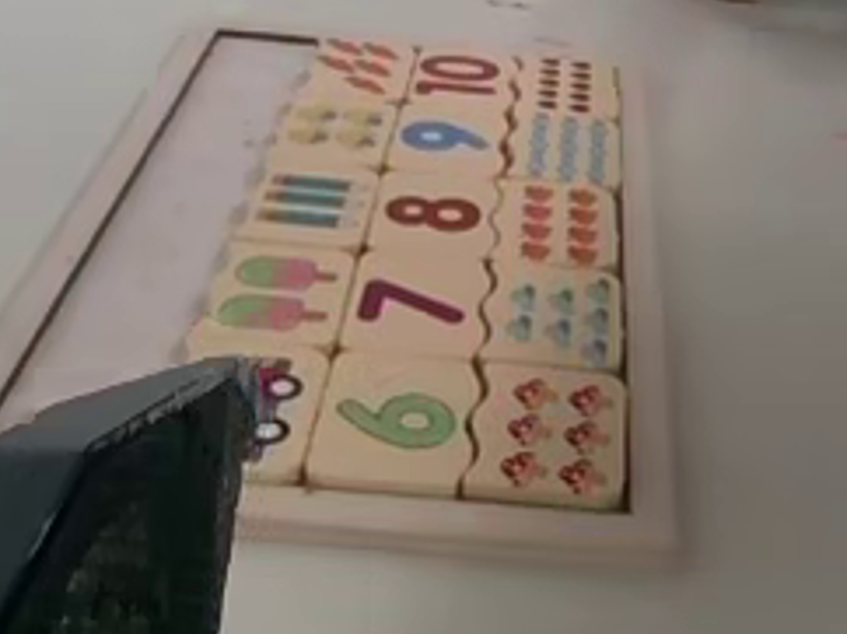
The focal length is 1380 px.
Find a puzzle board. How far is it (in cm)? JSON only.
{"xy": [404, 222], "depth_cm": 30.6}
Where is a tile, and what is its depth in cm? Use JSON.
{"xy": [397, 411], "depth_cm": 25.0}
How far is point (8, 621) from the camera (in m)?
0.062
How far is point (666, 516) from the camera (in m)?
0.239
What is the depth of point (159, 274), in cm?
27.9
